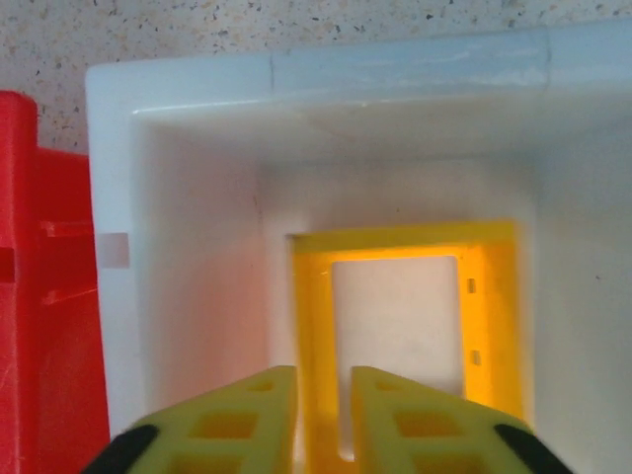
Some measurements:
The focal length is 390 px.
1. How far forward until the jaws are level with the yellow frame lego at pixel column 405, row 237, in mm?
28mm.
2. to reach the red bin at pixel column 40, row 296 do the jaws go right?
No.
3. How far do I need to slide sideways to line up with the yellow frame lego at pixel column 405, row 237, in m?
Right 0.023m.
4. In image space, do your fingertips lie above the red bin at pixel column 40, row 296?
No.
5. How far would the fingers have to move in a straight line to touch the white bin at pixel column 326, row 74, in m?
0.069m.
